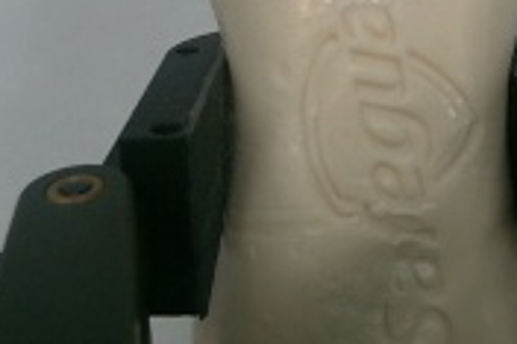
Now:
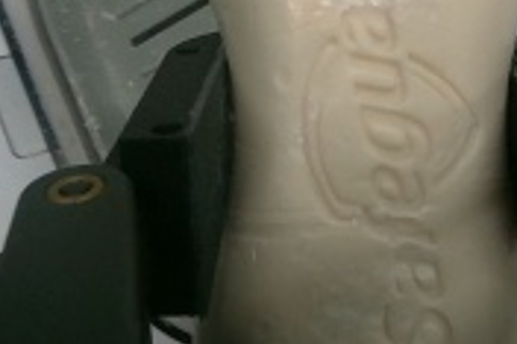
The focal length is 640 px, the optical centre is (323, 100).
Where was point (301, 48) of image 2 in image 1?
moved
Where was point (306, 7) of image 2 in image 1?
moved
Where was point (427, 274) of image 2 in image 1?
moved
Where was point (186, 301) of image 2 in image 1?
on the gripper
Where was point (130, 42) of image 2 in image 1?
out of view
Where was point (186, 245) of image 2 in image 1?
on the gripper
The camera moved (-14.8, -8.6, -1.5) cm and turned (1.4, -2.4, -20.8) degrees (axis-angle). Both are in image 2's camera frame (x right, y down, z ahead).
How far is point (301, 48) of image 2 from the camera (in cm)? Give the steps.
Match in image 1: it moved, so can't triangulate
Depth ≈ 7.8 cm
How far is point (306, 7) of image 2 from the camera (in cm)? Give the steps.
Match in image 1: it moved, so can't triangulate
Depth ≈ 7.8 cm
